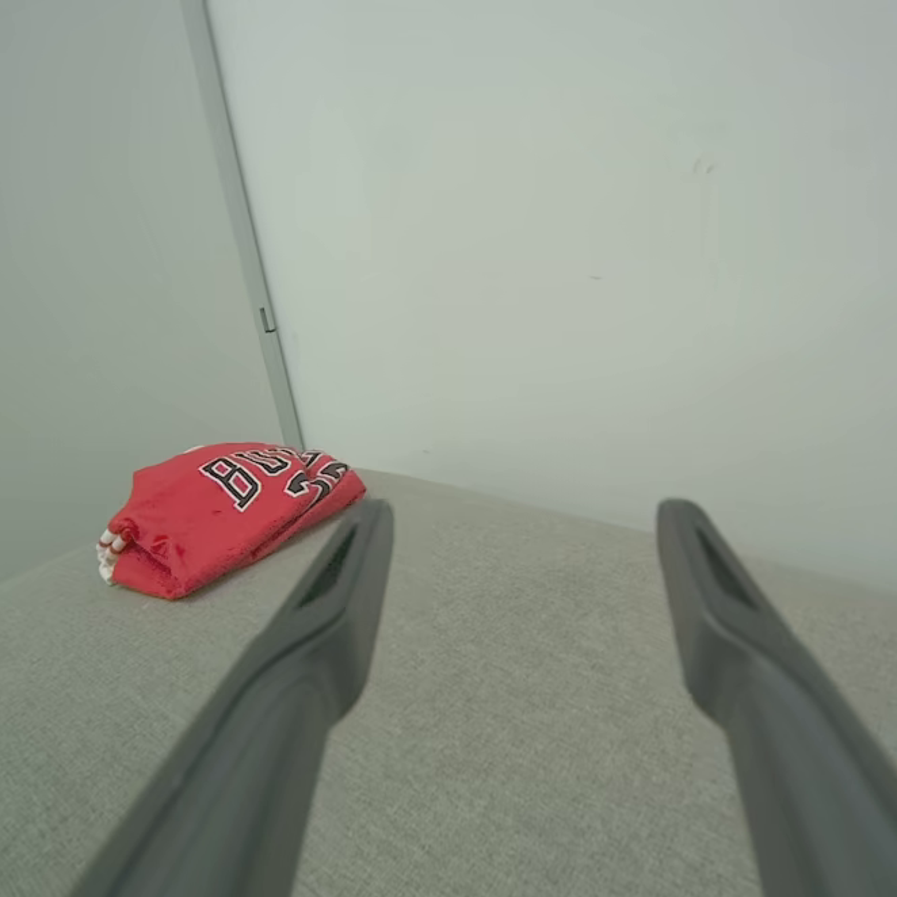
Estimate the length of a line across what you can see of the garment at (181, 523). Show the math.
Actual span: about 18.6 cm
Opposite edges: (100, 564), (325, 453)
Span in the image = sqrt((325 - 100)^2 + (564 - 453)^2) = 251 px
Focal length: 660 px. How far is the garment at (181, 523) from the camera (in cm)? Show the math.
Distance from the camera = focal length * actual span / span in the image = 660 * 18.6 / 251 = 48.9 cm
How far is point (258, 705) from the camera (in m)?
0.07
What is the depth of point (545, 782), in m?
0.27
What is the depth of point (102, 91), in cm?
73.6
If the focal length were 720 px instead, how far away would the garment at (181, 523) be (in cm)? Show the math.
Distance from the camera = focal length * actual span / span in the image = 720 * 18.6 / 251 = 53.4 cm
